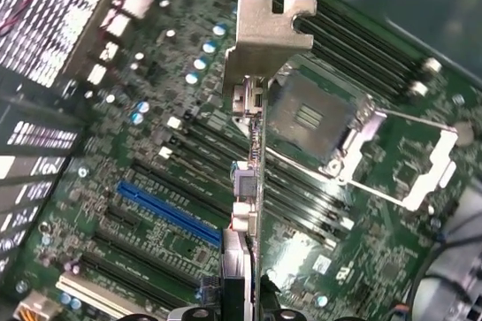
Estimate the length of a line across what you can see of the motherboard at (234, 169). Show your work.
True size ≈ 28.8 cm
Endpoints: (93, 108), (425, 253)
Size in the image = √((425 - 93)² + (253 - 108)²) = 362 px
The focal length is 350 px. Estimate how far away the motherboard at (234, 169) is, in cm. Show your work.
Distance = focal length × true size / size in the image = 350 × 28.8 / 362 = 27.8 cm
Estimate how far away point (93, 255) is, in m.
0.27
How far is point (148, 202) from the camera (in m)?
0.26
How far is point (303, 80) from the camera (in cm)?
26.6
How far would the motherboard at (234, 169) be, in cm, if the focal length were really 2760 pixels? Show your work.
Distance = focal length × true size / size in the image = 2760 × 28.8 / 362 = 219.6 cm
